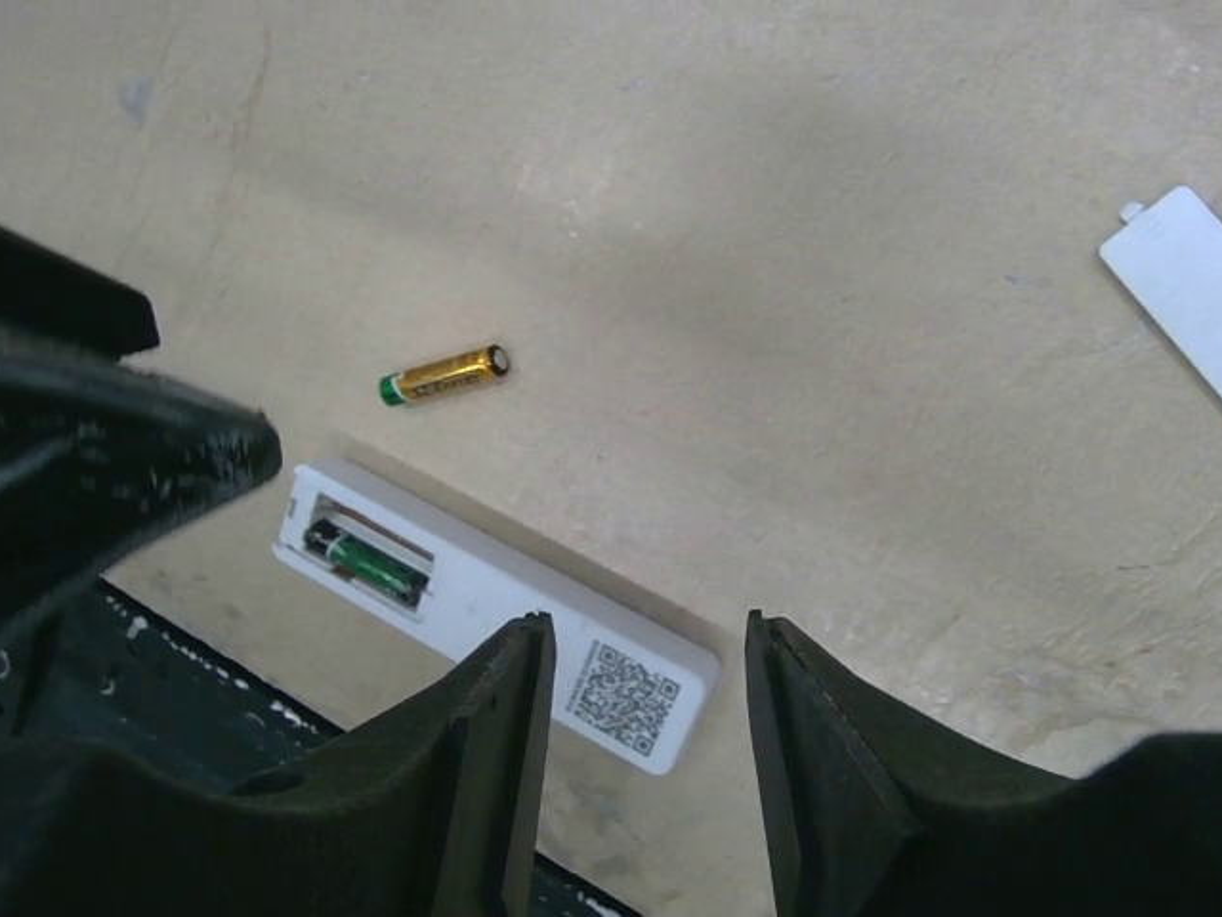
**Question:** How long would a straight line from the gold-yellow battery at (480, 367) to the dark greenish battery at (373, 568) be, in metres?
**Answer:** 0.072 m or so.

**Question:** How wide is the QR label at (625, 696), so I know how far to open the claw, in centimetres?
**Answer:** It measures about 2.8 cm.

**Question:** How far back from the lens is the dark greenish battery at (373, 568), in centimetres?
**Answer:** Maybe 26.1 cm.

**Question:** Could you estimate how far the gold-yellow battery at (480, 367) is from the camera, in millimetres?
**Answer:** 251 mm or so.

